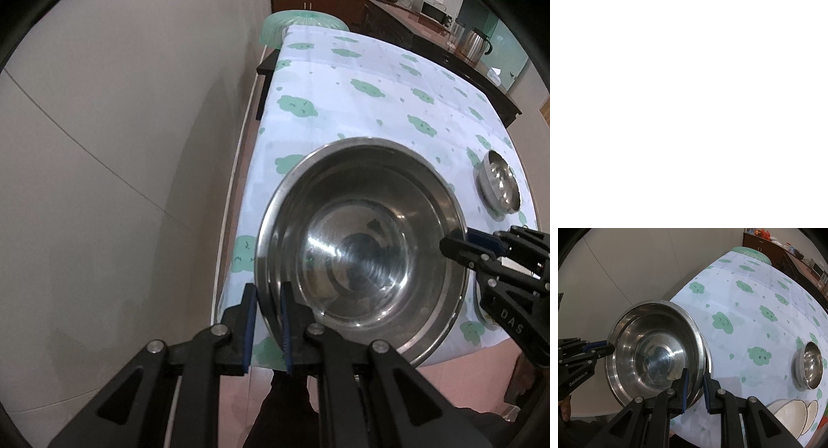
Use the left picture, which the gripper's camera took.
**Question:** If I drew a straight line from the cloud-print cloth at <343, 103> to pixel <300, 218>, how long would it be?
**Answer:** Approximately 264 mm.

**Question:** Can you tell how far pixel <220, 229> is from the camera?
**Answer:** Approximately 885 mm.

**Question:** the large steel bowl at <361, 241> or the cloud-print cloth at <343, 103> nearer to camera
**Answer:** The large steel bowl.

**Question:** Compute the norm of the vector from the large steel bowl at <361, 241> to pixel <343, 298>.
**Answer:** Approximately 53 mm.

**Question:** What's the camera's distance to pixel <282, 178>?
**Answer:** Approximately 255 mm.

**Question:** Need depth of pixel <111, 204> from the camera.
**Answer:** Approximately 288 mm.

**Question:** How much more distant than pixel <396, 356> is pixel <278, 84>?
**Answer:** Approximately 243 mm.

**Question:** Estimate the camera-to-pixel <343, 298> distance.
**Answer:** Approximately 169 mm.

